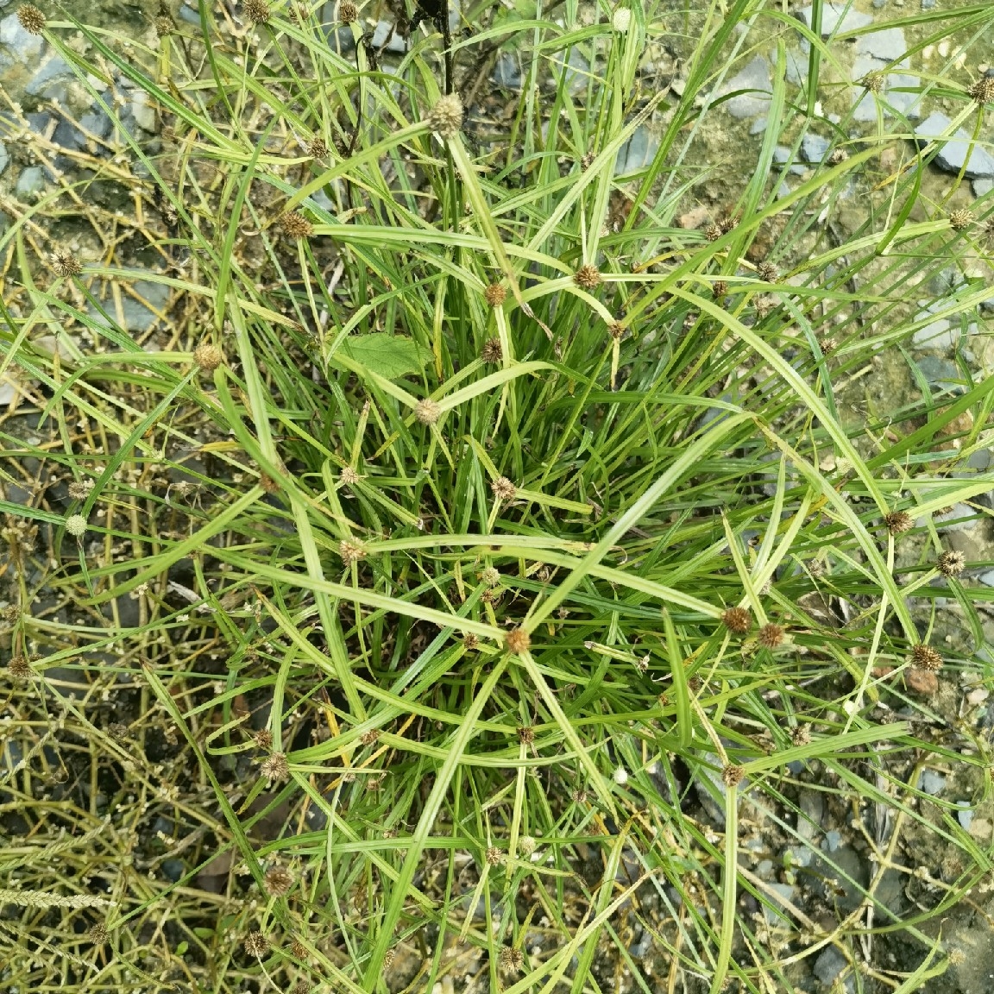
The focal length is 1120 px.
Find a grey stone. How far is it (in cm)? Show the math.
Position in the image: (135, 307)
Edges: (96, 321), (168, 294)
Size in the image = √((168 - 96)² + (321 - 294)²) = 77 px
Actual size ≈ 3.7 cm
Depth = focal length × actual size / size in the image = 1120 × 3.7 / 77 = 53.8 cm
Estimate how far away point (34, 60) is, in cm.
54.3
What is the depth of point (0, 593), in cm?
51.5
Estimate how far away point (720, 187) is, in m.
0.574
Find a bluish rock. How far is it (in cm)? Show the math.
Position in the image: (749, 83)
Edges: (734, 116), (764, 59)
Size in the image = √((764 - 734)² + (116 - 59)²) = 64 px
Actual size ≈ 3.4 cm
Depth = focal length × actual size / size in the image = 1120 × 3.4 / 64 = 59.5 cm
